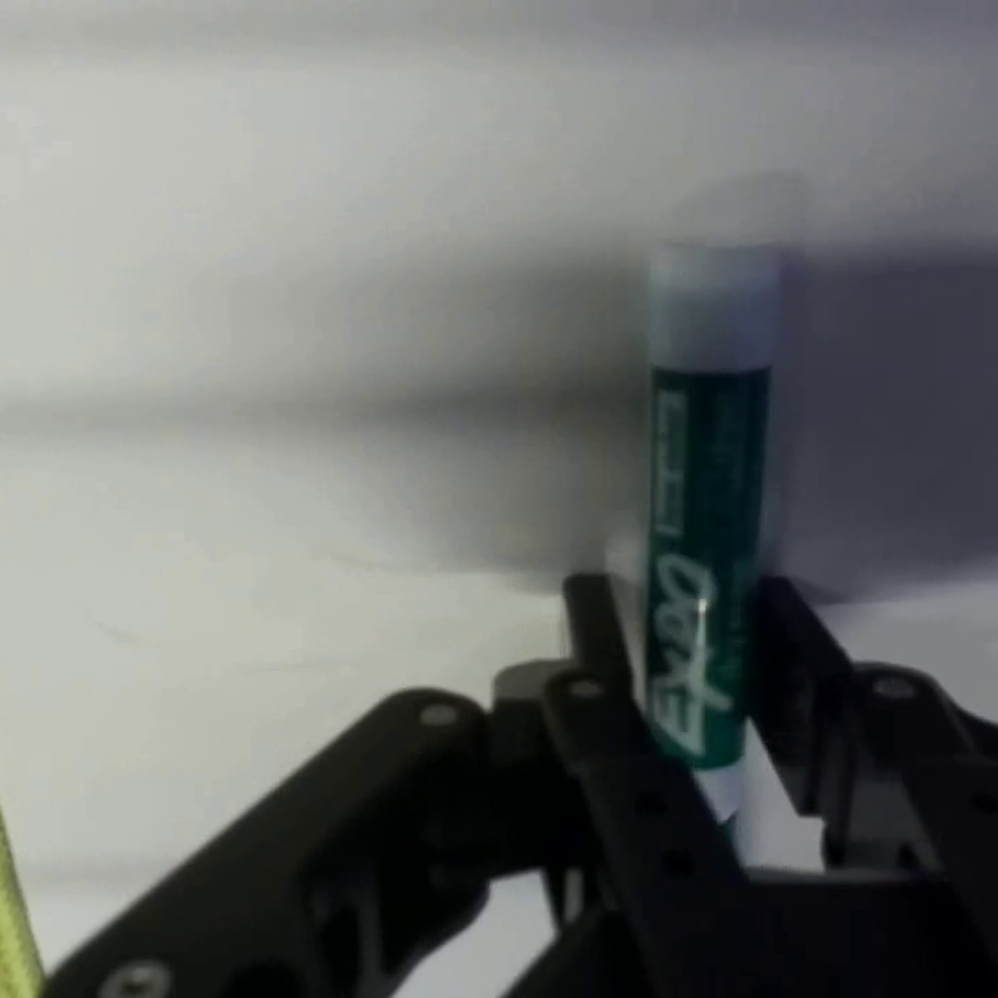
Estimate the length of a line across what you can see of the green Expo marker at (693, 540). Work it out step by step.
True size ≈ 1.8 cm
Edges: (646, 538), (760, 544)
Apparent size = √((760 − 646)² + (544 − 538)²) = 114 px
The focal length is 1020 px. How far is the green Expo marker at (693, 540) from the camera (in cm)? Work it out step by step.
Depth = focal length × true size ÷ apparent size = 1020 × 1.8 ÷ 114 = 16.1 cm
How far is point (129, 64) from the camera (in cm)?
14.7
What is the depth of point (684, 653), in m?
0.163
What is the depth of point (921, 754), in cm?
11.1
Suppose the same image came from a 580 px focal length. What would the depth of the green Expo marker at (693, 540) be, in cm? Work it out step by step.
Depth = focal length × true size ÷ apparent size = 580 × 1.8 ÷ 114 = 9.2 cm
